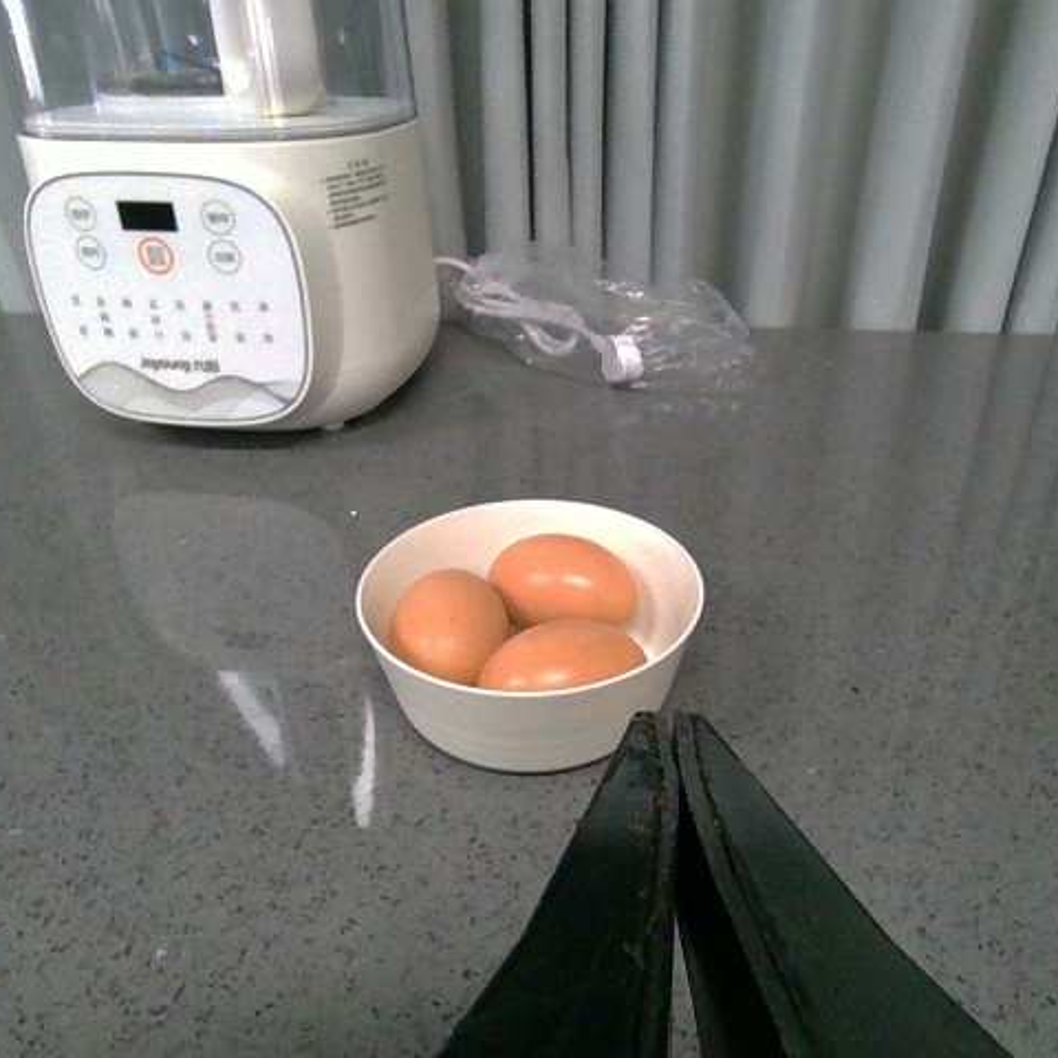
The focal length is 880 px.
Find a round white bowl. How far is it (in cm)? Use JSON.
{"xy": [492, 728], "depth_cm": 26.8}
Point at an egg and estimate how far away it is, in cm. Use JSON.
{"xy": [556, 655], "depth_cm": 27.5}
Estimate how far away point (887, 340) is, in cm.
69.0
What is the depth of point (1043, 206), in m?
0.665
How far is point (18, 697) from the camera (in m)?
0.324
